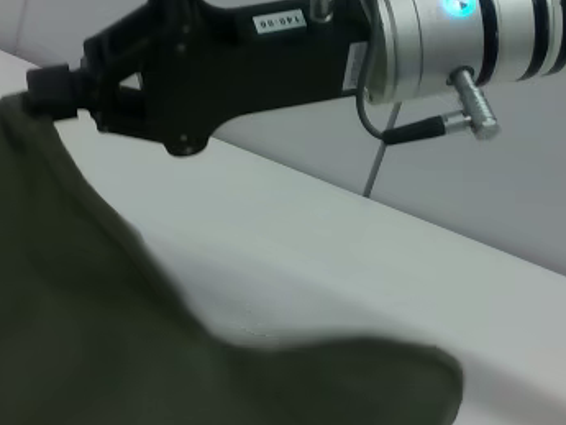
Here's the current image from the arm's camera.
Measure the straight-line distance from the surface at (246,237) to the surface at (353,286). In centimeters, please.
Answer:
8
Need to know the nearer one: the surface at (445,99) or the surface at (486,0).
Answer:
surface at (486,0)
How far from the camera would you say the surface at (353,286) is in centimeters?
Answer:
65
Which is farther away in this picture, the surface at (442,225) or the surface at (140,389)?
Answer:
surface at (442,225)
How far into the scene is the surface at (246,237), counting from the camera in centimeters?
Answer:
67
